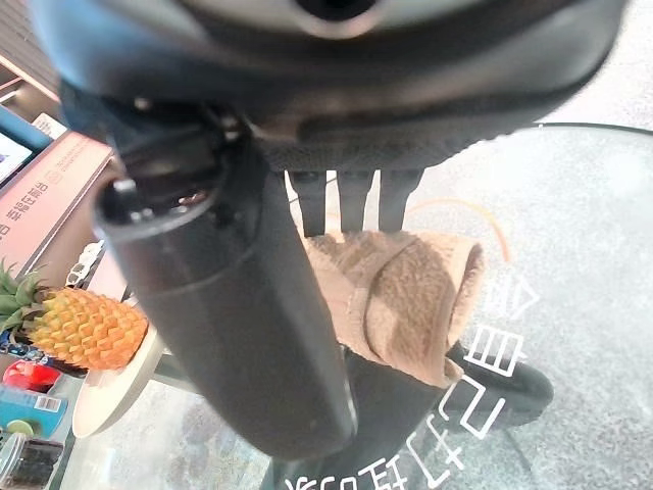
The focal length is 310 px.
Question: The surface at 289,351 — depth (cm)? Roughly is fine.
Answer: Approximately 7 cm

Question: What's the camera's distance to the surface at 440,52 (cm)? Roughly is fine.
Answer: Approximately 4 cm

Question: The surface at 440,52 is how far from the surface at 305,265 (cm)? Roughly is fine.
Answer: Approximately 5 cm

Question: is the camera less than 5 cm away from the surface at 319,414
(Y/N)
Answer: N

Question: If I drew a straight line from the surface at 324,151 to the surface at 319,414, how long would it be (cm)? Roughly is fine.
Answer: Approximately 6 cm

Question: Estimate depth: the surface at 67,78. (Unit: cm) Roughly is fine.
Answer: Approximately 5 cm

Question: Range to the surface at 324,151 (cm)? Roughly is fine.
Answer: Approximately 6 cm

Question: From where this photo was taken, how far away is the surface at 269,356 (cm)? Roughly is fine.
Answer: Approximately 7 cm

